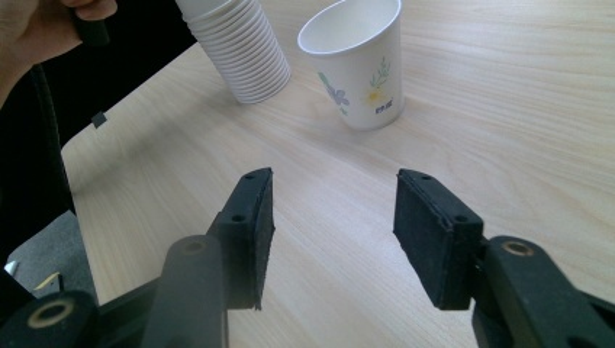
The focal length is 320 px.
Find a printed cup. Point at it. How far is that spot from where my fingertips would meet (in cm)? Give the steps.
Where the fingertips would meet: at (331, 198), depth ≈ 11.2 cm
Printed cup: at (356, 61), depth ≈ 19.9 cm
Forward = object depth - fingertip depth = 19.9 - 11.2 = 8.7 cm
Right of the fingertips ≈ 2.3 cm
Down from the fingertips ≈ -8.0 cm
Distance = √(forward² + right² + down²) = √(8.7² + 2.3² + (-8.0)²) = 12.0 cm
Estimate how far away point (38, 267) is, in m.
1.48
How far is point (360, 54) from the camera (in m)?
0.19
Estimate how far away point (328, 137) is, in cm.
26.9
